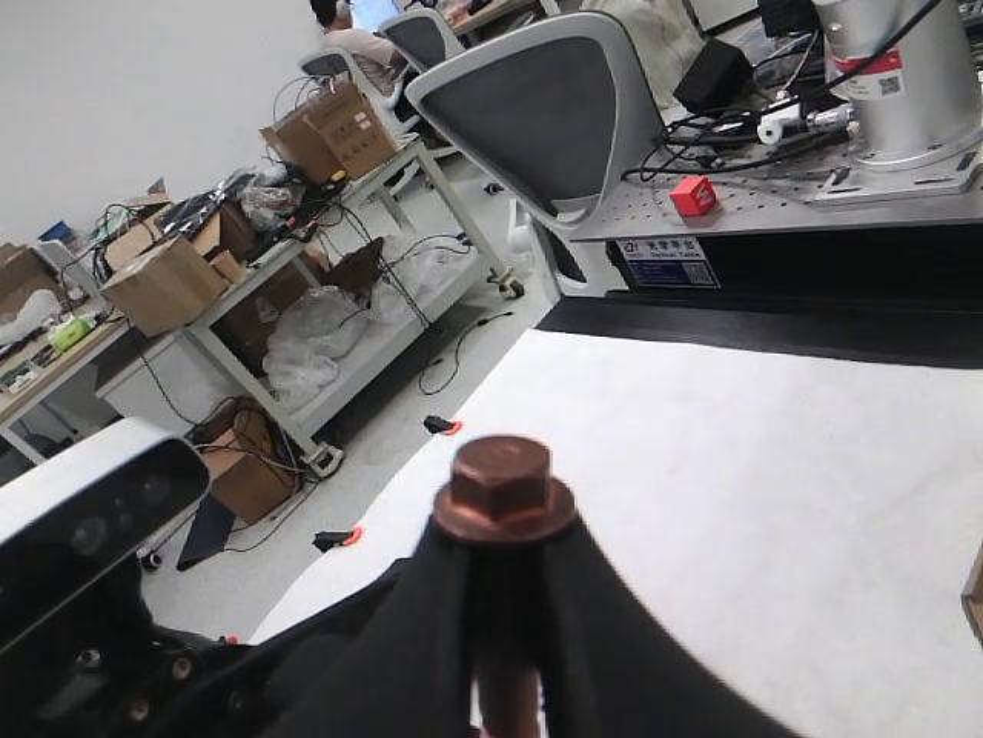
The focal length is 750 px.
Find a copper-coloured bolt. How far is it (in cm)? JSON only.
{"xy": [503, 498], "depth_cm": 10.1}
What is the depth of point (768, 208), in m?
0.720
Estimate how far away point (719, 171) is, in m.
0.821
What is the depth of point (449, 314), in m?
2.835
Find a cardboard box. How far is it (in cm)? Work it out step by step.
Location: (251, 485)
Edge pixels: (227, 432), (267, 514)
Size in the image = sqrt((267 - 227)^2 + (514 - 432)^2) = 91 px
Actual size ≈ 28.6 cm
Depth = focal length * actual size / size in the image = 750 * 28.6 / 91 = 235.7 cm
